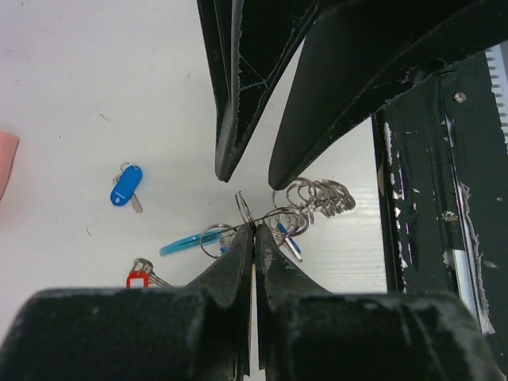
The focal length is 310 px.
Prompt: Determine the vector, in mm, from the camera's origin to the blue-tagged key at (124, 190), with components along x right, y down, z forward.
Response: (-145, 0, 332)

